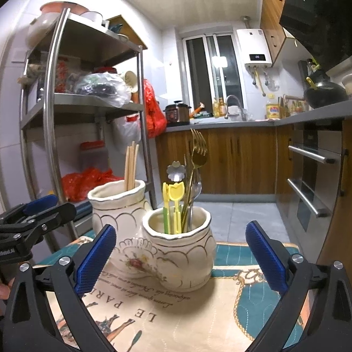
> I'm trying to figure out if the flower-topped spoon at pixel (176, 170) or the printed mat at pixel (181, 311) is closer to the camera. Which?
the printed mat
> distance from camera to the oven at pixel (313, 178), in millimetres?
roughly 564 mm
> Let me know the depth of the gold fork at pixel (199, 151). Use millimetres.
roughly 226 mm
